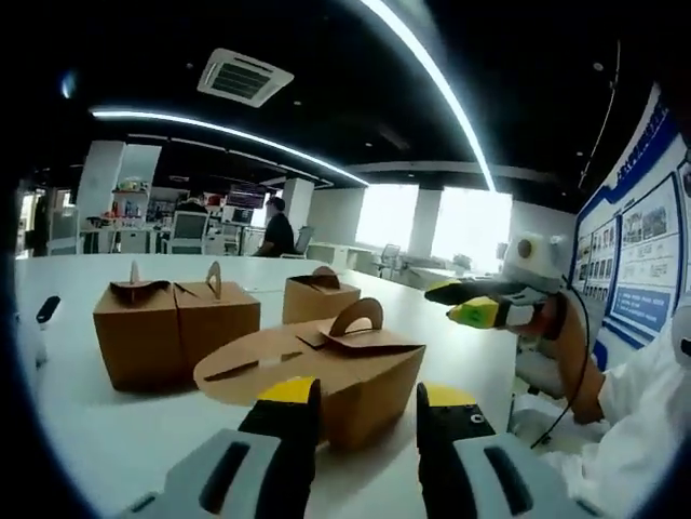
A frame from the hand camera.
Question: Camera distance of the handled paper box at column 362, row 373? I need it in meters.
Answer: approximately 0.14 metres

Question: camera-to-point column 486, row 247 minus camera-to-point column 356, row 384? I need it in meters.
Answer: approximately 3.86 metres

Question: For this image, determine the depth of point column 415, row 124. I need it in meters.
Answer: approximately 2.66 metres

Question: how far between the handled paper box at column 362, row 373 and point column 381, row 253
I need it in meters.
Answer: approximately 4.80 metres

